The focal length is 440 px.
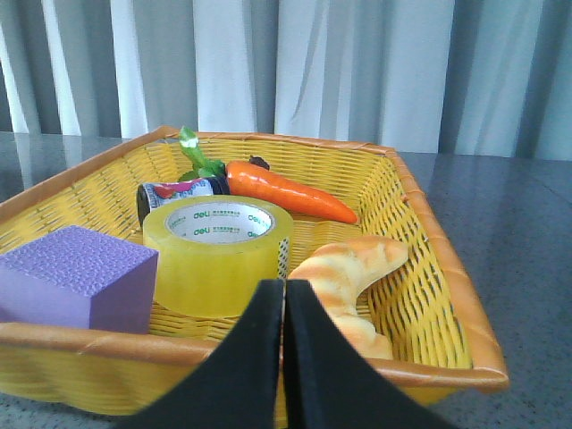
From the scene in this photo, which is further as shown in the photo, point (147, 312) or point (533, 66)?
point (533, 66)

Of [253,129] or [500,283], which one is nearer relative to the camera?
[500,283]

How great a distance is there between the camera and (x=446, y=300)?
224mm

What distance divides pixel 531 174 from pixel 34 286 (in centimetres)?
65.8

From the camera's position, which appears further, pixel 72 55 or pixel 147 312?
pixel 72 55

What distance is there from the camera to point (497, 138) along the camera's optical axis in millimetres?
731

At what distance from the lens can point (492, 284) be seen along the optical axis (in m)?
0.368

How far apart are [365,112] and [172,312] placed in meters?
0.549

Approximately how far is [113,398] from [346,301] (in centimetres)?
13.2

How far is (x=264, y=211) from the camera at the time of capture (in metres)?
0.349

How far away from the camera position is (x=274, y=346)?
81 millimetres

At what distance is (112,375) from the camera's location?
201 millimetres

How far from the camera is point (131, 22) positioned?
0.690 metres

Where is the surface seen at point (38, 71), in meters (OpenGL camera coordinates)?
(-0.421, 0.228, -0.765)

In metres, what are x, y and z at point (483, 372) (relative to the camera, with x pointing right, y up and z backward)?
(0.076, -0.064, -0.168)

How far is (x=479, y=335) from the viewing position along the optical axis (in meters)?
0.190

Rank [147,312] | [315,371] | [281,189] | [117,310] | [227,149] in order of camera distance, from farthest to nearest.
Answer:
[227,149] > [281,189] > [147,312] > [117,310] > [315,371]

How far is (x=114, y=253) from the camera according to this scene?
25.1cm

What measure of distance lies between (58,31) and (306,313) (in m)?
0.774

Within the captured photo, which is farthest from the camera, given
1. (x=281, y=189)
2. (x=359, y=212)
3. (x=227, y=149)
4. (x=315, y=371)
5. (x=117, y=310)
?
(x=227, y=149)

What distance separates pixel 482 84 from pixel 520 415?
1.905ft

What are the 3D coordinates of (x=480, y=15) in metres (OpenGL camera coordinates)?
(0.298, 0.285, -0.671)

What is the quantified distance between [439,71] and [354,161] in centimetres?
28.5
